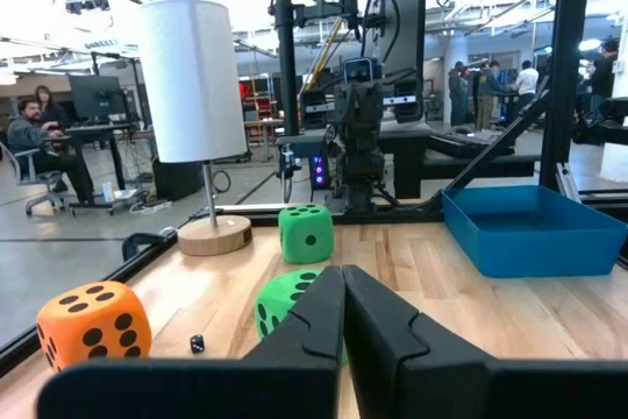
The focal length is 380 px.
Estimate the left/right move needed to align the gripper with the orange-red die @ (93, 326). Roughly is fine.
Answer: 21 cm to the left
distance camera the orange-red die @ (93, 326)
Roughly is fine.
Answer: 34 cm
